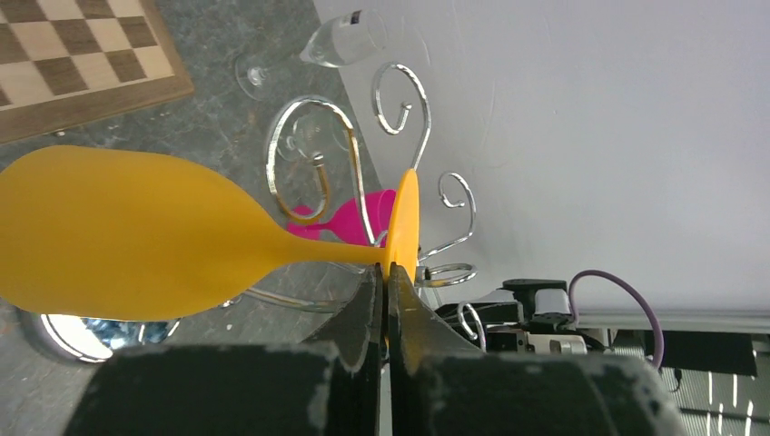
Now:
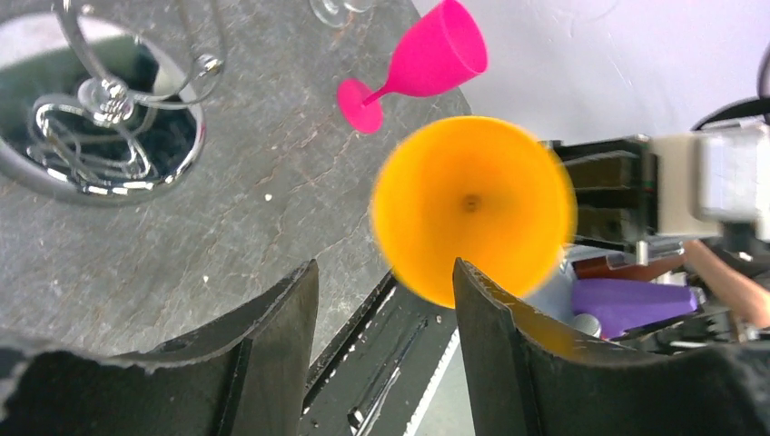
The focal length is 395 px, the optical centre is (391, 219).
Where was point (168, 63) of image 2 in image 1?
hidden
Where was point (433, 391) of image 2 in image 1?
out of view
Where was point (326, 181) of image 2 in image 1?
[272, 301]
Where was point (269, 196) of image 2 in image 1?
[229, 326]
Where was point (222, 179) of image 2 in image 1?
[197, 320]
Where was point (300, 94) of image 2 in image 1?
hidden
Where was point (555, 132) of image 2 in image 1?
[450, 232]
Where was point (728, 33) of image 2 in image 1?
[568, 204]
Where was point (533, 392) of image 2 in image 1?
on the gripper
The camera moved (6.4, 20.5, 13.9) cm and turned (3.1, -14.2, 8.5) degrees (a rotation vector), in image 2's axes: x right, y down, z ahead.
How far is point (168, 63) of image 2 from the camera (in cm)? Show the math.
Match in image 1: hidden, so can't triangulate
Estimated depth ≈ 32.5 cm
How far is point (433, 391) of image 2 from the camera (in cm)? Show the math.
Match in image 1: out of view, so can't triangulate
Estimated depth ≈ 46.7 cm
